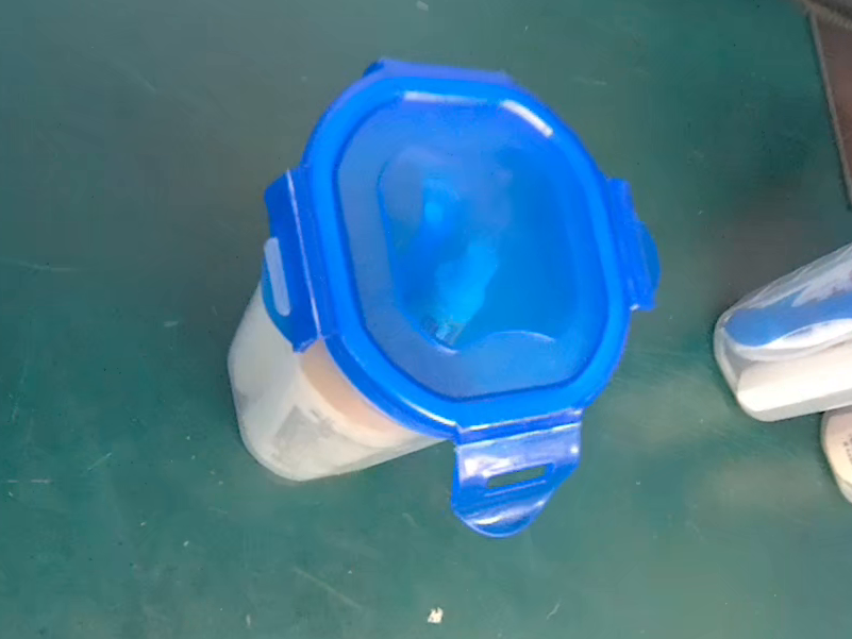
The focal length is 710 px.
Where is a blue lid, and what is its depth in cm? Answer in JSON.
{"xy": [466, 253], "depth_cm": 15.9}
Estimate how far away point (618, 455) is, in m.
0.349
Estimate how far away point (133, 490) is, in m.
0.247
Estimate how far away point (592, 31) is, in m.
0.387
